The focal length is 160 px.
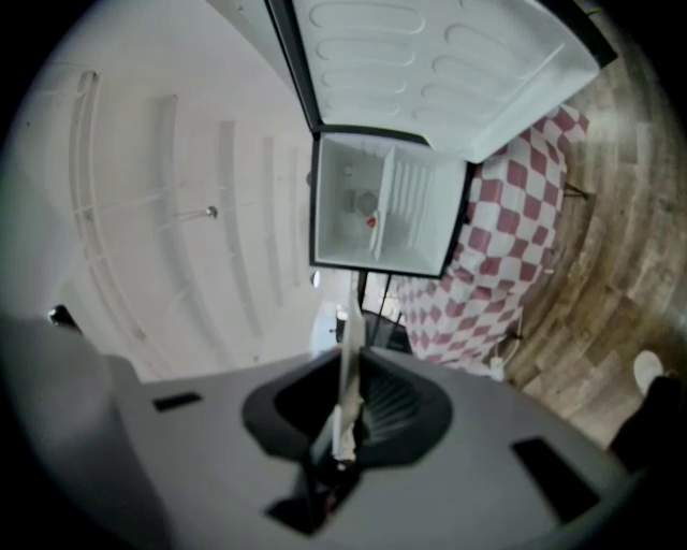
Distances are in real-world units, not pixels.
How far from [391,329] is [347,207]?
907 millimetres

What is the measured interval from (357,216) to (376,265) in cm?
25.2

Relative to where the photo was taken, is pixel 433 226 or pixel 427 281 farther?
pixel 427 281

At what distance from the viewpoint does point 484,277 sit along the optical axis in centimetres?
39.8

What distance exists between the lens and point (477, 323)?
19.24 inches

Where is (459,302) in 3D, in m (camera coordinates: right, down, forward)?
(0.356, 0.097, 0.448)

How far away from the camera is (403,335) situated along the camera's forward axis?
113.0cm

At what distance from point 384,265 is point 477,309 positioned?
35.8 cm

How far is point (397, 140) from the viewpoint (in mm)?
341

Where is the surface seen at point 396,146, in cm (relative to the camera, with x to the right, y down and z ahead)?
(13.7, -35.0, 37.6)

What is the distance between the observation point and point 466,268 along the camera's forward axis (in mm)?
422

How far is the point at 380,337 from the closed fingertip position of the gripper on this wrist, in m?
1.216

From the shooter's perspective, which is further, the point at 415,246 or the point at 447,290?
the point at 415,246

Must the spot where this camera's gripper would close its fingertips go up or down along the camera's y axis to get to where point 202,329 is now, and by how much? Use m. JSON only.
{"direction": "down", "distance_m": 0.998}

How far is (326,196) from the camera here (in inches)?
19.06

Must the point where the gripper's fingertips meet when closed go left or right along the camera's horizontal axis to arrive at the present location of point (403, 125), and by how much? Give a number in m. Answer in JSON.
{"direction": "right", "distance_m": 0.129}

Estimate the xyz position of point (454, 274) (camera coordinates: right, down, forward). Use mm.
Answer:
(350, 9, 474)

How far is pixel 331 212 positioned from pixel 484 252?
507 millimetres

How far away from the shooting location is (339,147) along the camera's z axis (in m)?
0.433

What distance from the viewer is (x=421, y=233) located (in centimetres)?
64.5

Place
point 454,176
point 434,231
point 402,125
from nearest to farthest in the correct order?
point 402,125, point 454,176, point 434,231

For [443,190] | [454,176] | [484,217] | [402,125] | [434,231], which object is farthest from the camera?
[434,231]

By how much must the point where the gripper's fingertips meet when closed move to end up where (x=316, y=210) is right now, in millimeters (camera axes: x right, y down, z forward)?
(-84, -232, 340)

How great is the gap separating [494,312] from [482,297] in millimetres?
120

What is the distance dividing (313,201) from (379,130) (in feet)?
0.823

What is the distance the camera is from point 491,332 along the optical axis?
51.3 centimetres
